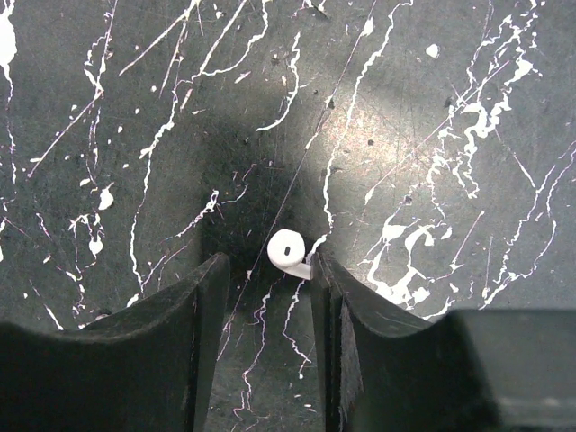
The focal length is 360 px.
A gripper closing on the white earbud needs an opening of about 0.015 meters.
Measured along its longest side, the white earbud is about 0.022 meters.
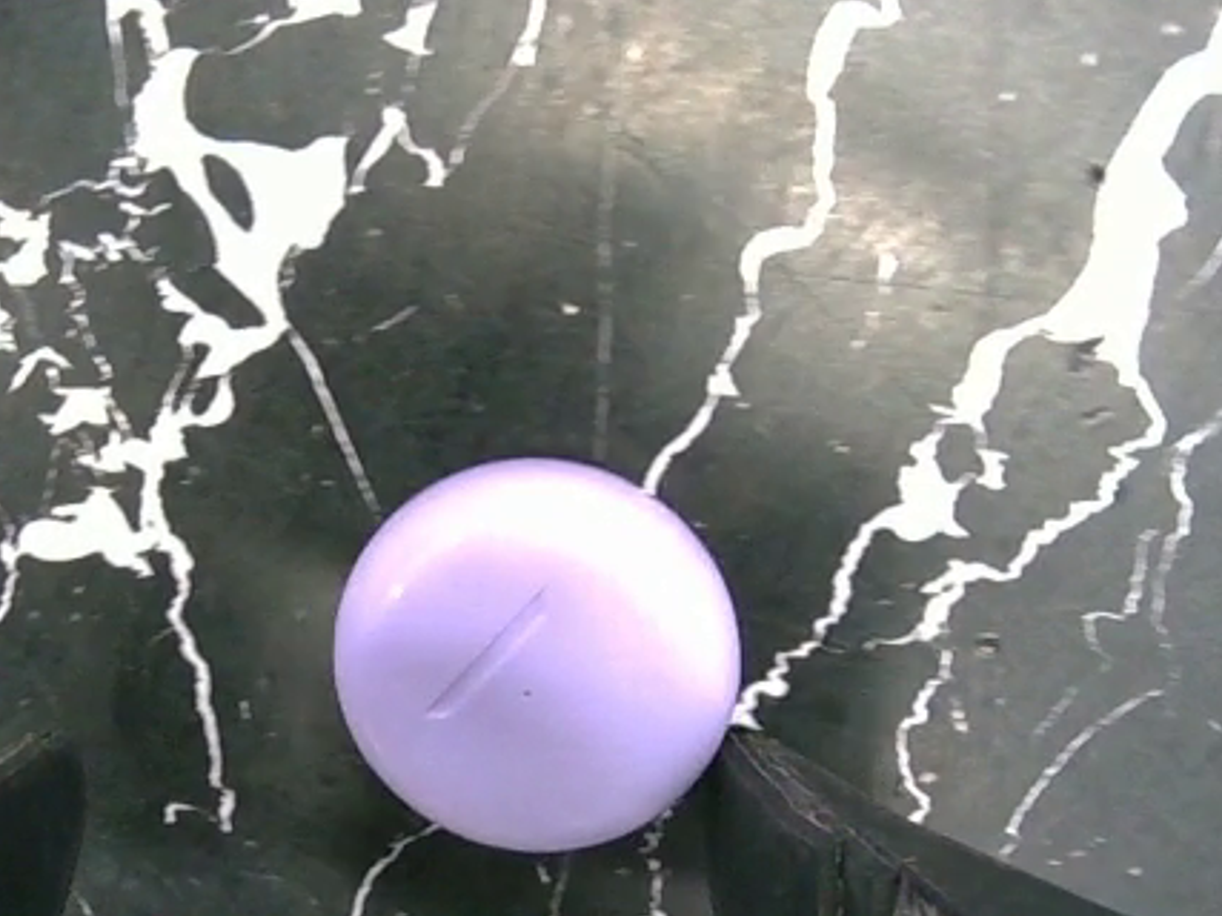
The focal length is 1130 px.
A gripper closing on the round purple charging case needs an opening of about 0.048 meters.
